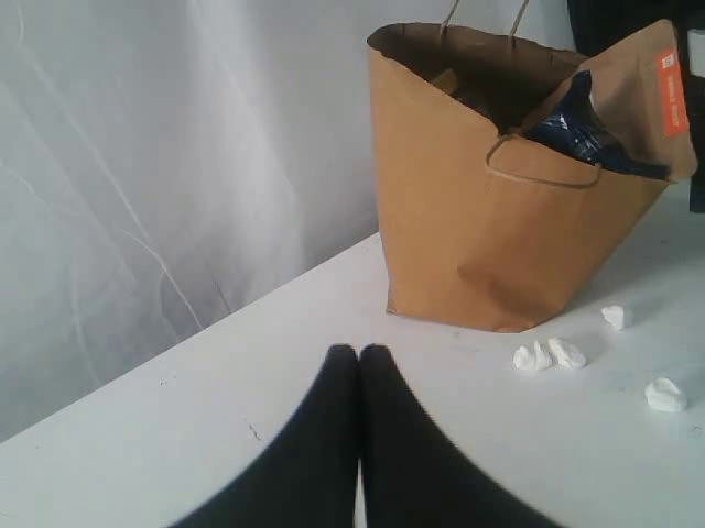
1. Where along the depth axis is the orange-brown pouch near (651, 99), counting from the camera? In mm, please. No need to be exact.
400
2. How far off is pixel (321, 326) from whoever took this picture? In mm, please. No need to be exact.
648
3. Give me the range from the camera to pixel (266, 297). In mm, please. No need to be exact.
787
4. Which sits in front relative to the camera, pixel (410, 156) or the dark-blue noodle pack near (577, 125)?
dark-blue noodle pack near (577, 125)
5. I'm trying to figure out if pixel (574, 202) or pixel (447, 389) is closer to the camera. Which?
pixel (574, 202)
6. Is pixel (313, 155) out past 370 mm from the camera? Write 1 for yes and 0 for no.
1
